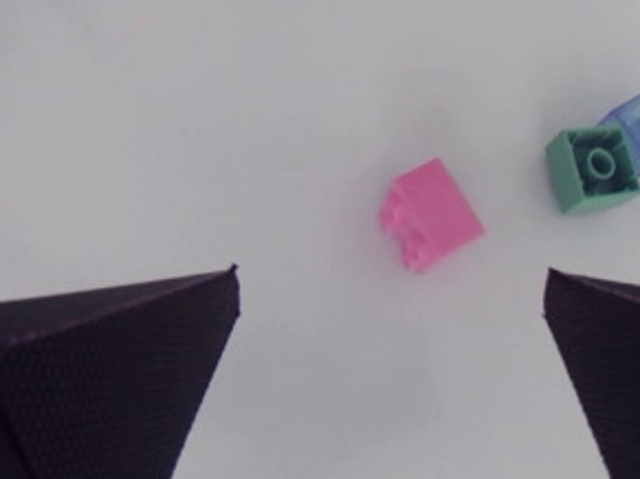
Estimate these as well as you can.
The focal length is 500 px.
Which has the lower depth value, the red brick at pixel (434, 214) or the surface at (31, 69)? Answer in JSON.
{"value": "red brick at pixel (434, 214)"}
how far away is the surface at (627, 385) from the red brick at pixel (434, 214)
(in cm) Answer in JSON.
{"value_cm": 10.1}
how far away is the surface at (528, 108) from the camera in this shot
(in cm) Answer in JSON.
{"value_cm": 20.7}
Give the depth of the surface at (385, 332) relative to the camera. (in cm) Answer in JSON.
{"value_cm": 18.2}
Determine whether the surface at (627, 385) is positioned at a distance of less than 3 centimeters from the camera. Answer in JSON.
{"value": false}
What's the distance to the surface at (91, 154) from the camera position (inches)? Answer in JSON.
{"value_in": 7.8}
